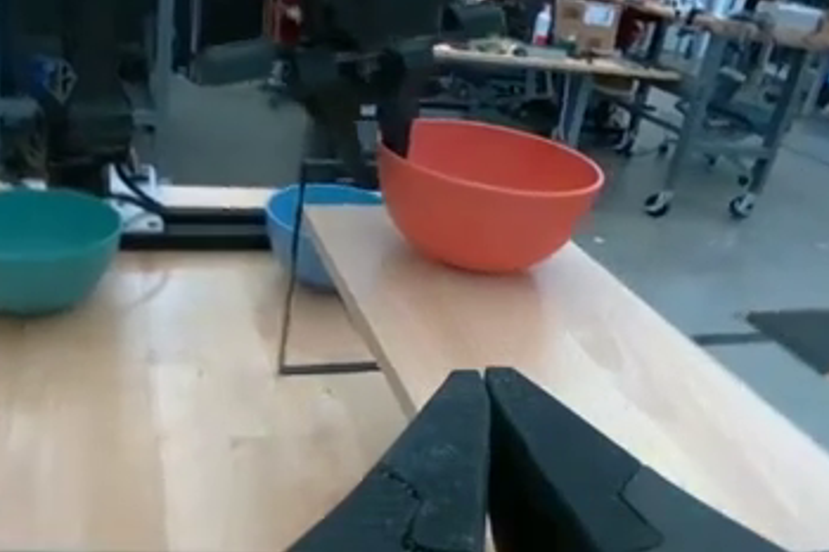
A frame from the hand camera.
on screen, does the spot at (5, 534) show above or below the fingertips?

below

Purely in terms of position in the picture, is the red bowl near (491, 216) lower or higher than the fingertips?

higher

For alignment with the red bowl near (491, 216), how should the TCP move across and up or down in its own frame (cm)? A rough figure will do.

4 cm right; 7 cm down

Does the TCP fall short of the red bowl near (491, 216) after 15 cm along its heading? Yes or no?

yes

